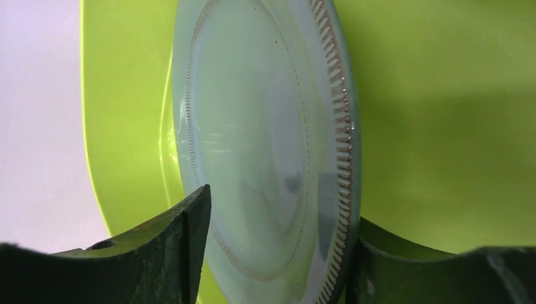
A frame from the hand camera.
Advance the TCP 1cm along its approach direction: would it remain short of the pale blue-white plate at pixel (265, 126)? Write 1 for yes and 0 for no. 1
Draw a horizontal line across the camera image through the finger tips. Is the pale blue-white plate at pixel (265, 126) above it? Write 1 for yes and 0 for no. 1
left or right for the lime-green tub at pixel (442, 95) right
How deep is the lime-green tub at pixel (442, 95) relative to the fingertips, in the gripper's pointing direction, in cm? approximately 0.8cm
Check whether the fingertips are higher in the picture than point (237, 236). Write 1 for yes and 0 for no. 1
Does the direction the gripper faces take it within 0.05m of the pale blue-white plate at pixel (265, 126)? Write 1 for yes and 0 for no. 1
